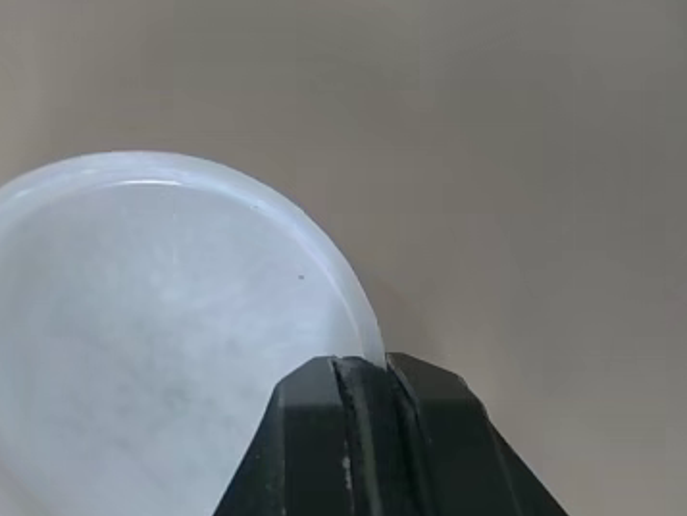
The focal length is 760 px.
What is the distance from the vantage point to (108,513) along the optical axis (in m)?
0.105

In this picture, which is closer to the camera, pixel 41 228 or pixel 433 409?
pixel 433 409

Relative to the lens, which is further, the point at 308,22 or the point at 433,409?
the point at 308,22

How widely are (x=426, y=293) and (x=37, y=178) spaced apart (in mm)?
59

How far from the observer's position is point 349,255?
114mm

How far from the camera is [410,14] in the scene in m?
0.123

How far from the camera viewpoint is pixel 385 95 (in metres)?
0.119

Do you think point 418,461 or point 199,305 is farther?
point 199,305

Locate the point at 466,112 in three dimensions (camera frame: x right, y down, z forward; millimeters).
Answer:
(19, -23, 122)

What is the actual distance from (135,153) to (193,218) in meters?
0.012

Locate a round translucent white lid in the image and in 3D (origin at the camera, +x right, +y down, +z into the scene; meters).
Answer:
(104, 401), at (-0.035, 0.021, 0.107)

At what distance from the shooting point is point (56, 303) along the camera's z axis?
0.343 ft

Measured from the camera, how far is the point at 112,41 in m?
0.114

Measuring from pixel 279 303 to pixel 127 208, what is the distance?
25mm

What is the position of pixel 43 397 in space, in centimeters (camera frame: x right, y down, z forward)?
(-4.3, 2.0, 10.5)

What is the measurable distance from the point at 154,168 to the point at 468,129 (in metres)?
0.050

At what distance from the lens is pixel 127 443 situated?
10.7 cm

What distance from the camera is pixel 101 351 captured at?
10.7cm
